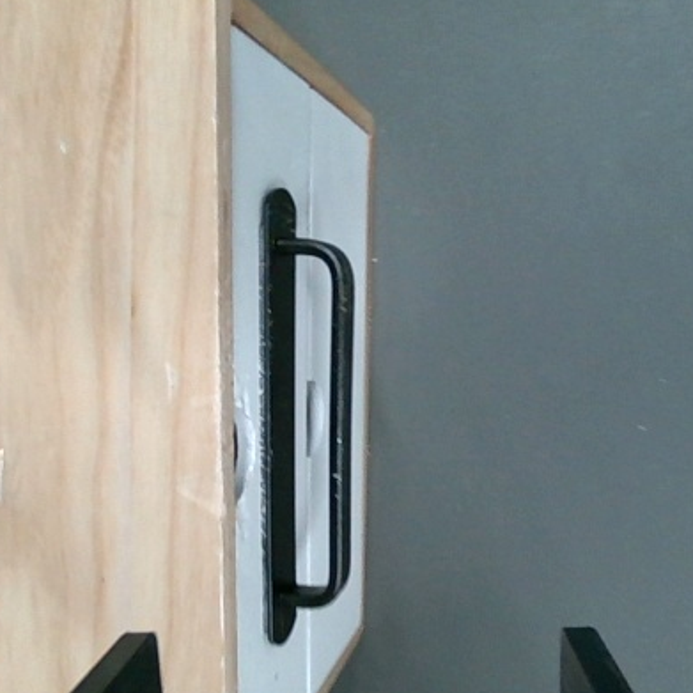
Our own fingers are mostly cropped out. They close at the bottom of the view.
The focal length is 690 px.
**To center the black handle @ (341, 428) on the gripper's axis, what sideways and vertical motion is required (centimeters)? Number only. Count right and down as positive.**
-1.8, -4.5

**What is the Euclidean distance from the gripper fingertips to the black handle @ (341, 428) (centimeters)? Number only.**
14.8

